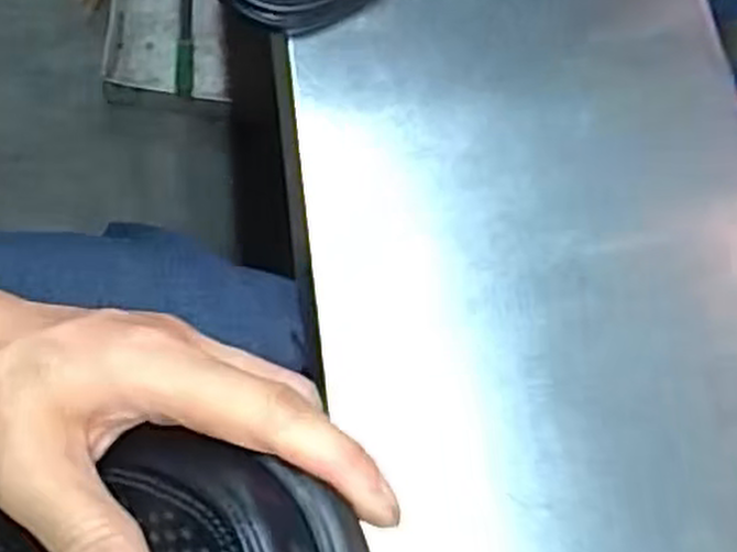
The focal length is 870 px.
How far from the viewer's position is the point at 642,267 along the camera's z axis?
460 mm

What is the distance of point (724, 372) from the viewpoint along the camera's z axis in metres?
0.46

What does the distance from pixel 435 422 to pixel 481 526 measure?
0.154 feet

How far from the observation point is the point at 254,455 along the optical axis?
0.26m

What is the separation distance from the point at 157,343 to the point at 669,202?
1.013ft

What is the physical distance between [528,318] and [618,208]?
0.08 metres

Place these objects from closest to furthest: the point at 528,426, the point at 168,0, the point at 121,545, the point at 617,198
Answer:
the point at 121,545, the point at 528,426, the point at 617,198, the point at 168,0

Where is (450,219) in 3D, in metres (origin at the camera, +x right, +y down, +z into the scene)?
(0.039, -0.030, 0.456)

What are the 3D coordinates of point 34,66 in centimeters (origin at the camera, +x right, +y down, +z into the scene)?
(-51.7, -32.5, 127.0)

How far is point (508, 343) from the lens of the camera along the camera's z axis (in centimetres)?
43.9

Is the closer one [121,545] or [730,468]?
[121,545]

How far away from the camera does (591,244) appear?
0.46m

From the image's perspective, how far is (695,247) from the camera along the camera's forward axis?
47.0cm

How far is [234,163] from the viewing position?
4.020 ft

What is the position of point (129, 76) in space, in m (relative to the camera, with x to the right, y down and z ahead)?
(-0.361, -0.303, 1.266)

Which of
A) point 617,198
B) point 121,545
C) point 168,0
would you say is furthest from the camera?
point 168,0

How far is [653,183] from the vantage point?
47.7cm

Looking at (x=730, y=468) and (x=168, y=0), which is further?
(x=168, y=0)

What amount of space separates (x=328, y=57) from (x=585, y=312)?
183 millimetres

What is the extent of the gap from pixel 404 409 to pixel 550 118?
172mm

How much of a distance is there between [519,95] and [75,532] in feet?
1.11

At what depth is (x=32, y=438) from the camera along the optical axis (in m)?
0.23

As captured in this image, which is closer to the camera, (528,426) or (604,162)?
(528,426)
